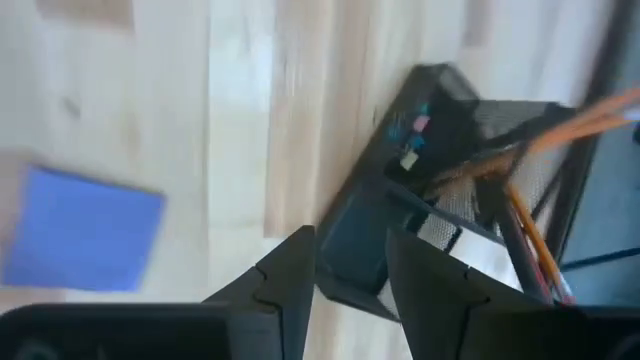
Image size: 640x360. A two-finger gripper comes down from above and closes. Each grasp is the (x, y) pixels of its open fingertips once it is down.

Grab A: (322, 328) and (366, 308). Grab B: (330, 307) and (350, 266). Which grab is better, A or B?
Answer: B

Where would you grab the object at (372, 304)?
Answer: [[346, 311], [362, 275]]

